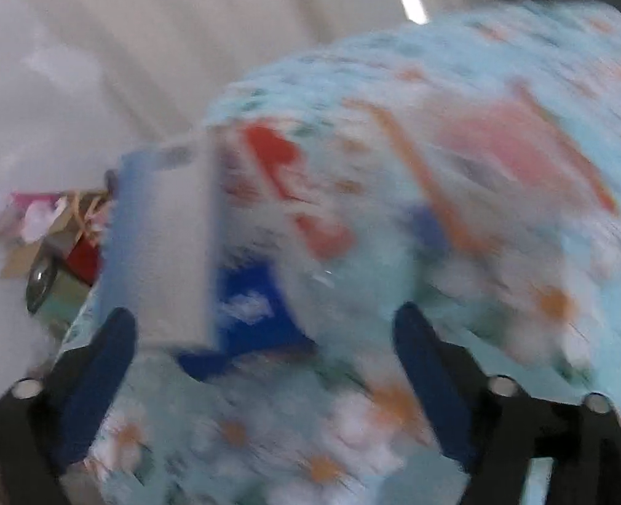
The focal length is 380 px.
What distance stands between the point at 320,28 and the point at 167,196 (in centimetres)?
112.0

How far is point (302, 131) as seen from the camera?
0.361m

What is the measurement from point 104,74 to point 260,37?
2.177 feet

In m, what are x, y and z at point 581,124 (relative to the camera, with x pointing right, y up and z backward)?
(0.212, 0.088, -0.223)

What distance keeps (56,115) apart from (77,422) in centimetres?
155.5

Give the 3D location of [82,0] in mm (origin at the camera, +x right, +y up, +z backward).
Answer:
(-787, 883, -939)

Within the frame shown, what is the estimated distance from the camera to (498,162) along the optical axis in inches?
8.78

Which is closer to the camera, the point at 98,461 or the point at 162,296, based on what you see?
the point at 162,296

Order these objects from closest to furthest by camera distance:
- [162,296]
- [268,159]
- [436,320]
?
[162,296] → [436,320] → [268,159]

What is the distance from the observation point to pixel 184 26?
1.089 metres

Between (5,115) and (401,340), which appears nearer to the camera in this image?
(401,340)

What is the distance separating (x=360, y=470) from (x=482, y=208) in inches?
6.41

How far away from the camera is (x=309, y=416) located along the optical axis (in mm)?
195

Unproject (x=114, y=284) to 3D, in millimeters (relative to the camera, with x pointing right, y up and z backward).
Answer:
(-101, -19, -179)

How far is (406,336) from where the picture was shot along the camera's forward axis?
0.321 feet

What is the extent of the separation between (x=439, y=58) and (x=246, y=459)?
1.267 feet

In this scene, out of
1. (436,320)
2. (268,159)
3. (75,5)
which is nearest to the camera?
(436,320)

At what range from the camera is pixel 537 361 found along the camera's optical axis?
0.528ft

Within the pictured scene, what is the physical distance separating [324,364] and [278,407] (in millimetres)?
36

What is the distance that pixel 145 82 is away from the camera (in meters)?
1.265

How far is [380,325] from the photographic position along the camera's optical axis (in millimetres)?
214

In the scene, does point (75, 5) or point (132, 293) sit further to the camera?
point (75, 5)

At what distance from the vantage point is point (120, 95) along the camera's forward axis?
1.314 m
